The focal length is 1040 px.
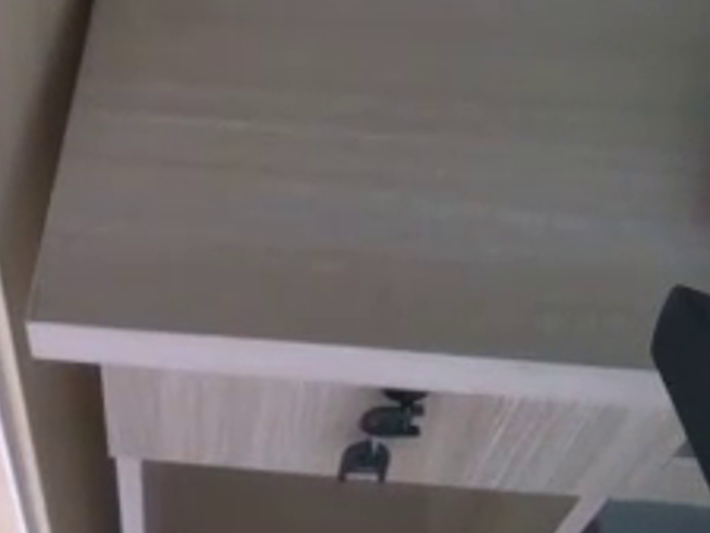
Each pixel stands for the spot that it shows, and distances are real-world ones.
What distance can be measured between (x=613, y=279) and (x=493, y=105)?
0.12 metres

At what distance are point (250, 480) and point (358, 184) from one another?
2.007ft

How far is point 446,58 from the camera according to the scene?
597 mm

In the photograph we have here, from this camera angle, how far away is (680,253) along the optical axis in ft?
1.73

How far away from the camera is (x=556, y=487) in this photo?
0.60 meters

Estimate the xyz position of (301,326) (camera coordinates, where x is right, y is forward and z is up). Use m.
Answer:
(-0.024, 0.465, -0.027)

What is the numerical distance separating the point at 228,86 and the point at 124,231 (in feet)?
0.37

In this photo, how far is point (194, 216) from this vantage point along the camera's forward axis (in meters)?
0.50

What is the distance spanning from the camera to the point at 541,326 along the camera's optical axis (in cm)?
48.6

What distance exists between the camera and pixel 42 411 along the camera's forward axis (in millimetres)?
632

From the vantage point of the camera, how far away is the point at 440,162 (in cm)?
54.5

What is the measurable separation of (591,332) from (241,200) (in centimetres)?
17.0

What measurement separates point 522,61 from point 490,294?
0.545ft

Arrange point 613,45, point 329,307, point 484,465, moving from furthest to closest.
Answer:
1. point 613,45
2. point 484,465
3. point 329,307

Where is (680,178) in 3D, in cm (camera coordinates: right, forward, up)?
(15.6, 56.2, 4.1)

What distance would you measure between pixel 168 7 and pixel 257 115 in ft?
0.32

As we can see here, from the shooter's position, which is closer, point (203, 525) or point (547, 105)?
point (547, 105)

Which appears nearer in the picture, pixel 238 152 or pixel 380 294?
pixel 380 294

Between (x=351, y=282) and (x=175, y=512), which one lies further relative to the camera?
(x=175, y=512)

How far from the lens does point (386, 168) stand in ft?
1.76

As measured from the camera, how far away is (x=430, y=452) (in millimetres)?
562

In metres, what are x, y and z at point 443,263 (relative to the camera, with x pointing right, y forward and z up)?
(0.039, 0.501, 0.000)

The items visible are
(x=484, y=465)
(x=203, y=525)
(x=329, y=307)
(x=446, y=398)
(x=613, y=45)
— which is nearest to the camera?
(x=329, y=307)
